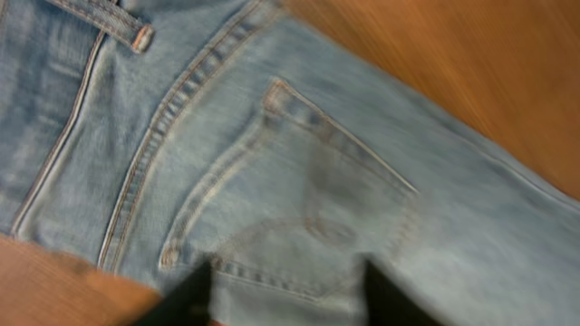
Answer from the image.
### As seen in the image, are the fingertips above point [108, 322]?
yes

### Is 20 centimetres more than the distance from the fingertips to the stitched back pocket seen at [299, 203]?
yes

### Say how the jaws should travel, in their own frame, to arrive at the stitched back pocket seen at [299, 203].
right: 0.7 centimetres, down: 5.3 centimetres, forward: 11.7 centimetres

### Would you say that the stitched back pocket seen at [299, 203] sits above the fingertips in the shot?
yes

